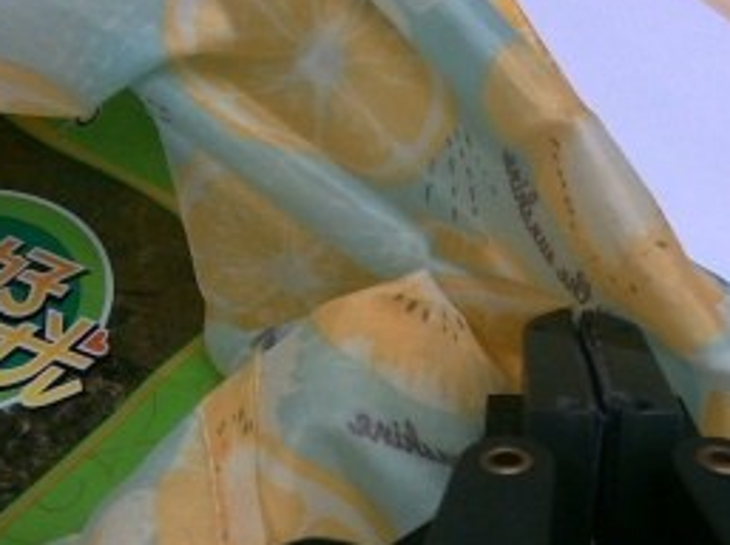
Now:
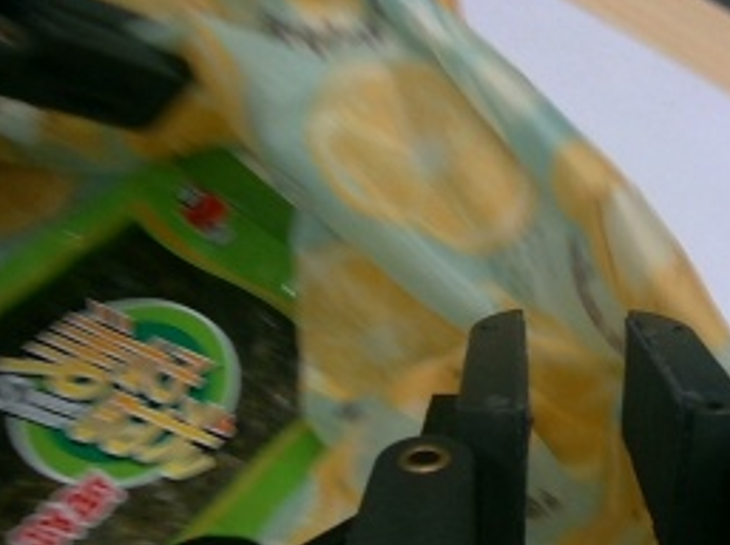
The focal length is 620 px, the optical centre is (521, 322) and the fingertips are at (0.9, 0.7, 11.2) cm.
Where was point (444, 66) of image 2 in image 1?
out of view
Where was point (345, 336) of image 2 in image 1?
[246, 261]
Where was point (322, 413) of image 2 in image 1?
[224, 339]
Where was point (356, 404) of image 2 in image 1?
[268, 332]
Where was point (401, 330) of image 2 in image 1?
[315, 256]
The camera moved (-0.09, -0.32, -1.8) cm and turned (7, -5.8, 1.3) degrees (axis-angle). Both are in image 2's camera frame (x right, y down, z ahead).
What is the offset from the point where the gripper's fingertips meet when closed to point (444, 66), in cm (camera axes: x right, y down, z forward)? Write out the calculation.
Same point in image 1: out of view, so can't triangulate
Estimated depth ≈ 14.4 cm
Right of the camera = (x - centre x) * depth / focal length = (444 - 521) * 14.4 / 620 = -1.8 cm
Down from the camera = (y - centre y) * depth / focal length = (66 - 322) * 14.4 / 620 = -5.9 cm
From the fingertips = (right, down, depth) - fingertips = (-1.8, -5.9, 14.4) - (0.9, 0.7, 11.2) = (-2.7, -6.6, 3.2) cm
Would closing now pinch that exact spot? no
